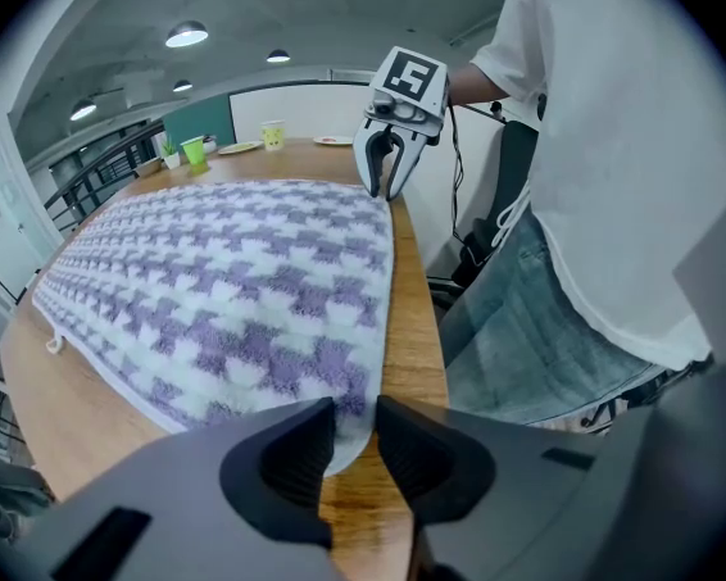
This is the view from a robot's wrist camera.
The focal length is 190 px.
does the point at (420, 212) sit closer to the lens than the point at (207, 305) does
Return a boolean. false
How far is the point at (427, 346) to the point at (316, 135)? about 0.886 m
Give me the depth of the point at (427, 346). about 0.141 m
